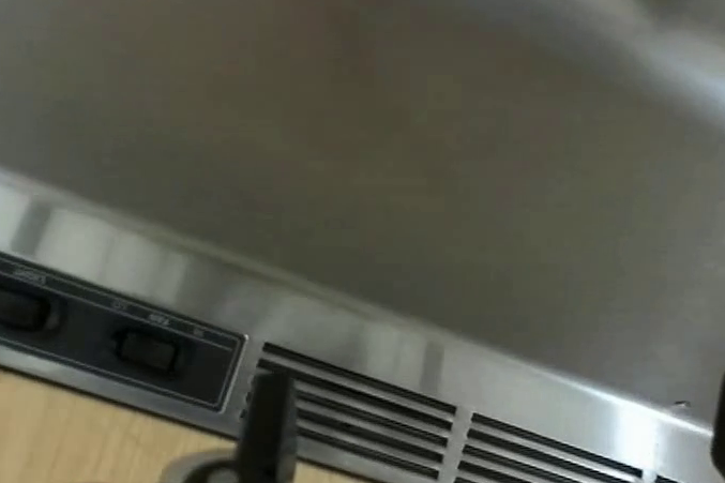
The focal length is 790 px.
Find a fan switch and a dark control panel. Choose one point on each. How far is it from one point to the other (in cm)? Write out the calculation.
Fan switch: at (146, 350), depth ≈ 28.5 cm
Dark control panel: at (89, 329), depth ≈ 28.4 cm
Offset across the image ≈ 2.2 cm
Depth offset = 28.5 - 28.4 = 0.1 cm
Total distance = √(offset across the image² + depth offset²) = √(2.2² + 0.1²) = 2.2 cm
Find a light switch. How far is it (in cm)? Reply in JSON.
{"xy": [15, 310], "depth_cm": 27.6}
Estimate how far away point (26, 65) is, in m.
0.231
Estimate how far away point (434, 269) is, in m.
0.279
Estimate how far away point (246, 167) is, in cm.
25.0
